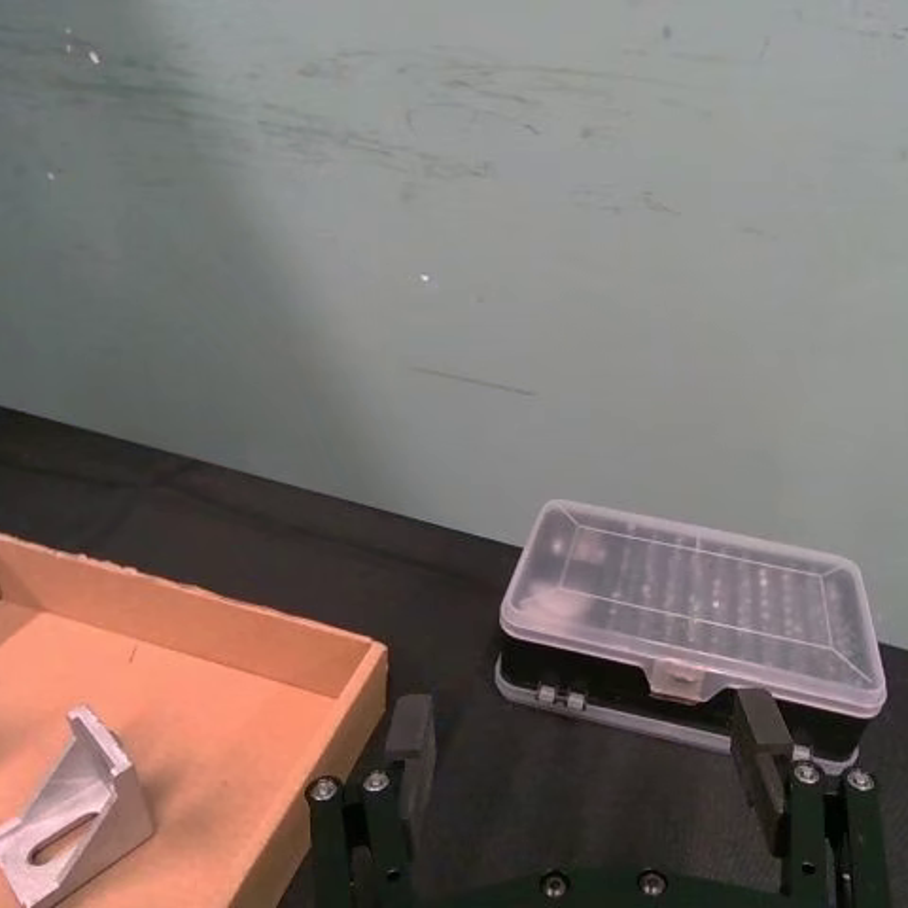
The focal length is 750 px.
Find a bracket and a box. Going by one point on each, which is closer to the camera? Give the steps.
Bracket: pixel (89, 793), depth ≈ 25.9 cm
Box: pixel (636, 615), depth ≈ 31.3 cm
Compare the depths: 25.9 < 31.3
Answer: bracket
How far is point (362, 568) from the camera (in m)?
0.39
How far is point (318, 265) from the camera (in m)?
0.68
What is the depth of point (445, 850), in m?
0.27
